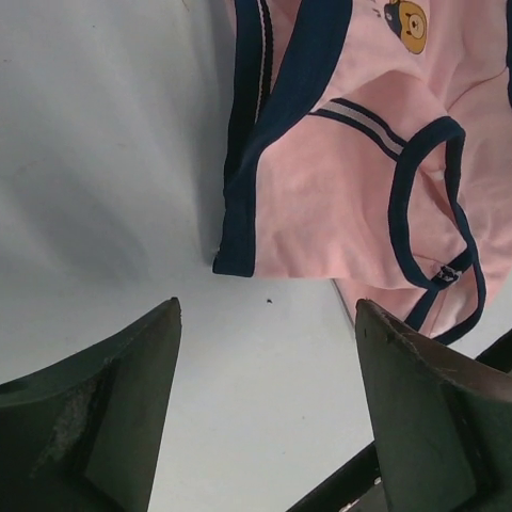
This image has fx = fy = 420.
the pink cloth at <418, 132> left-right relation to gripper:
Right
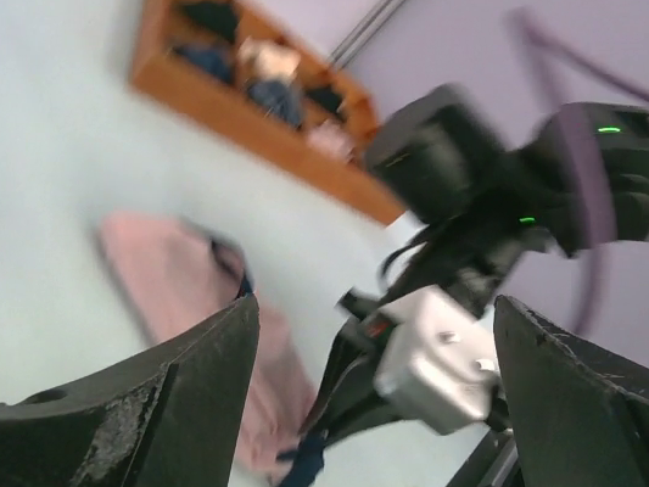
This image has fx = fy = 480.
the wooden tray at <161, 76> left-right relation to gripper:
Left
